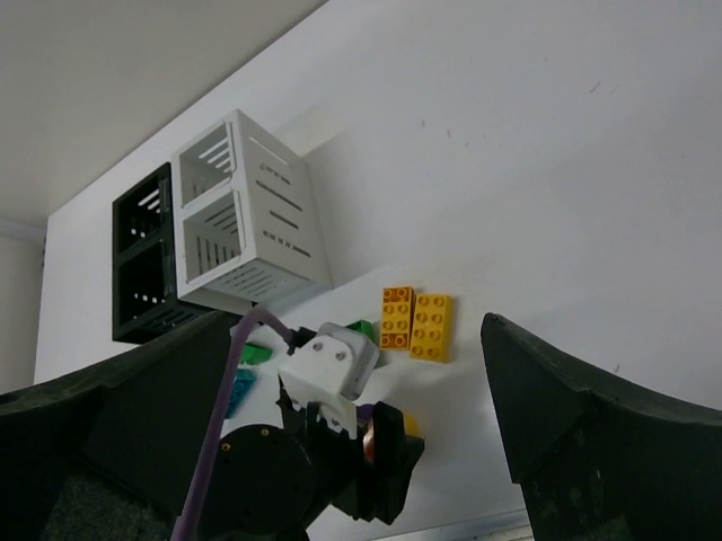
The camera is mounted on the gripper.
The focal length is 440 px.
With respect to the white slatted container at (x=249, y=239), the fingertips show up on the right side of the frame.
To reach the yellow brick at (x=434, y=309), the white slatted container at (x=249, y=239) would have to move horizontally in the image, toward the right.
